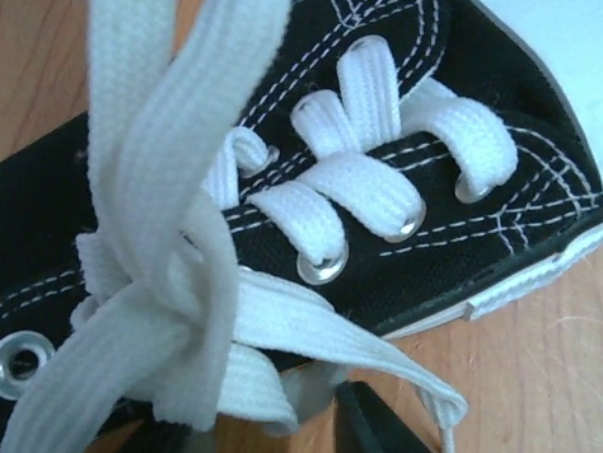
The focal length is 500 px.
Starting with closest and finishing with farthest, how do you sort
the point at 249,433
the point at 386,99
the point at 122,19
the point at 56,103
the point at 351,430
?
1. the point at 122,19
2. the point at 351,430
3. the point at 386,99
4. the point at 249,433
5. the point at 56,103

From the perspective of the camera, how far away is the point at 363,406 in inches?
3.15

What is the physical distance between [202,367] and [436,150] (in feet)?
0.172

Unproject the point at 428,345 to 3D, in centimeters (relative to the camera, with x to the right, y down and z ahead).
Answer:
(3.1, 3.0, 12.5)

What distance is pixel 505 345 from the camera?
12.5cm

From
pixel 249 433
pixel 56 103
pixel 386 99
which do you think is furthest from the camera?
pixel 56 103

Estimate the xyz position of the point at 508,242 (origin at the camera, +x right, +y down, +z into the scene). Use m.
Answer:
(0.039, 0.003, 0.097)

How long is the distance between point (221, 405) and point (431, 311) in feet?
0.152

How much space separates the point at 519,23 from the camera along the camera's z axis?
0.101 meters

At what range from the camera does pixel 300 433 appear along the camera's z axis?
0.119m

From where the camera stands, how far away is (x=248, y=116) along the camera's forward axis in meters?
0.111

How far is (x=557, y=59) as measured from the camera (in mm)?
97

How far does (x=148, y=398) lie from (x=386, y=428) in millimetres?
35

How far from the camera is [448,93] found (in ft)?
0.319

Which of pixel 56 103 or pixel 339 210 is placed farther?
pixel 56 103

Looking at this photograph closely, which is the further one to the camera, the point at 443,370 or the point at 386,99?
the point at 443,370

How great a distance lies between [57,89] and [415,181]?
115 millimetres

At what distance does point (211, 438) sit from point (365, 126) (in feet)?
0.200

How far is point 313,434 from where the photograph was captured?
0.119 m

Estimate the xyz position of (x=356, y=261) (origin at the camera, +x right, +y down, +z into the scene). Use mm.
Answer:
(10, 6, 87)

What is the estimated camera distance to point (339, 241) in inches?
3.22

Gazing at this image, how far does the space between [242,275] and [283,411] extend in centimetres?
2.4
